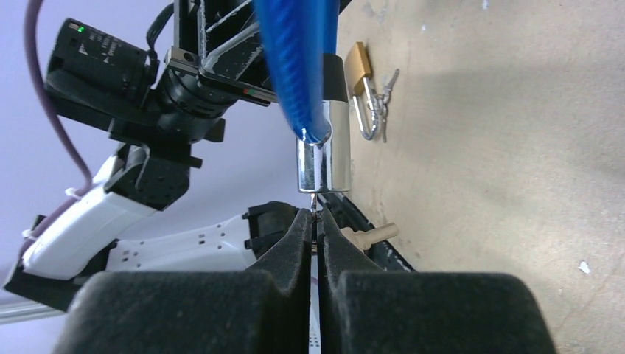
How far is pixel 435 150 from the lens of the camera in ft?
0.88

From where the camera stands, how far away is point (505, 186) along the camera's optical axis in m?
0.20

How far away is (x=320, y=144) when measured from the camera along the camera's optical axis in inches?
5.40

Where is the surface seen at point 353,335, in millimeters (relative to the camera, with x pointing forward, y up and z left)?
(32, -15, -3)

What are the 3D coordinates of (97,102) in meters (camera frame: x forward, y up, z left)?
(0.228, 0.058, 0.159)

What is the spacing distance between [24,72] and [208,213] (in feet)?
1.38

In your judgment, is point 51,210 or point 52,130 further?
point 51,210

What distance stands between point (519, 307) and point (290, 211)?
1.445 ft

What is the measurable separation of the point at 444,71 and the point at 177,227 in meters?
0.68

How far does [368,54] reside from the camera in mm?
382

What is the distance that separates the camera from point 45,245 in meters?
0.34

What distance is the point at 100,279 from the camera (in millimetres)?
35

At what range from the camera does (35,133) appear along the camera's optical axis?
23.88 inches

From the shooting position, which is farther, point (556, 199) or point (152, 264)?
point (152, 264)

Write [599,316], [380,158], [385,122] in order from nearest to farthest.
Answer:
1. [599,316]
2. [385,122]
3. [380,158]

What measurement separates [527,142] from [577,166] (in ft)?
0.10

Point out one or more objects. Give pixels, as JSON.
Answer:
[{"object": "thin metal key", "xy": [313, 200]}, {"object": "beige peg", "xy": [372, 234]}]

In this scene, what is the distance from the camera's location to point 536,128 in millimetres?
176
